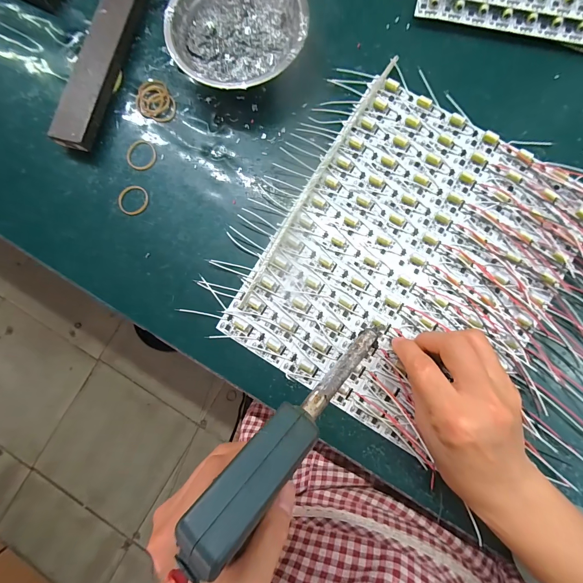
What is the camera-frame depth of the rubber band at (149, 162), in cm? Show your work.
Opposite edges: (141, 139), (141, 171)
Actual span across the view ≈ 3.2 cm
Span in pixels = 171 − 139 = 32 px
Focal length ≈ 310 px
Depth = focal length × actual span ÷ span in pixels = 310 × 3.2 ÷ 32 = 31.0 cm
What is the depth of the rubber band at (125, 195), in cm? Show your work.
Opposite edges: (117, 200), (149, 200)
Actual span across the view ≈ 3.2 cm
Span in pixels = 149 − 117 = 32 px
Depth = focal length × actual span ÷ span in pixels = 310 × 3.2 ÷ 32 = 31.0 cm
